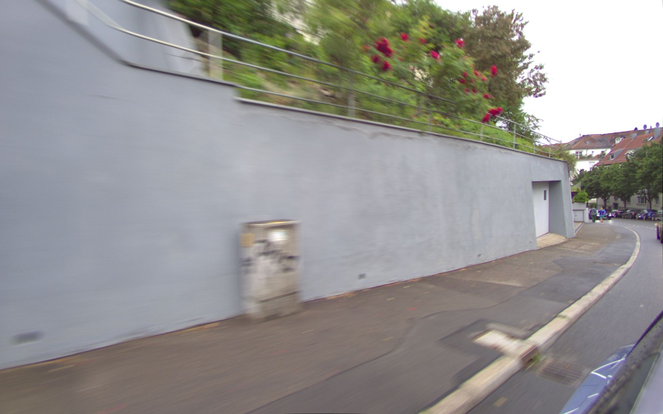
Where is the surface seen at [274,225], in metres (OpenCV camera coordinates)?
(-0.61, 0.25, 3.97)

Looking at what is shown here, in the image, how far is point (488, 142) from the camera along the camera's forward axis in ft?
28.8

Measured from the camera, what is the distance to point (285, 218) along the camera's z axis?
4.49m

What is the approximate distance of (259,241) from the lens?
3.87 meters

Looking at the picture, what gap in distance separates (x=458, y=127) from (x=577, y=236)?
10.3m

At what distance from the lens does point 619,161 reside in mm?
66378

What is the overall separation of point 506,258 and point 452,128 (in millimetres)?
3447

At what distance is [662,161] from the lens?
43530 millimetres

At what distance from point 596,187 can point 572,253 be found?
7295 cm

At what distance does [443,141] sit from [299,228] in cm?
421

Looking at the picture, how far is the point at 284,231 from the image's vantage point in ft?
13.3

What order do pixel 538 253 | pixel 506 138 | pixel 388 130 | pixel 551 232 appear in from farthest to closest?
pixel 551 232, pixel 506 138, pixel 538 253, pixel 388 130

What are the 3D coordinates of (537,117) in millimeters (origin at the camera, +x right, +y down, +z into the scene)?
(10022, -3916, 16329)

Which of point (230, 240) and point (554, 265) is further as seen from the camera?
point (554, 265)

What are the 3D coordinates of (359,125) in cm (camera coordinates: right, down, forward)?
(53, -123, 561)

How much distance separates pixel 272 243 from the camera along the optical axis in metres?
3.89

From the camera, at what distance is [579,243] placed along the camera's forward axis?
41.7ft

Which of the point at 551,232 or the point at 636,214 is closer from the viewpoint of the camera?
the point at 551,232

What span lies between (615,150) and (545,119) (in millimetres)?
76687

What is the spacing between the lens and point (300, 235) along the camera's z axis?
4.68 meters

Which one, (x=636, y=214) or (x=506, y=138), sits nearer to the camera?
(x=506, y=138)

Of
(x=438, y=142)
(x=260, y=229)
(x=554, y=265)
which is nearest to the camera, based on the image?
(x=260, y=229)

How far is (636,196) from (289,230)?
85.6 m
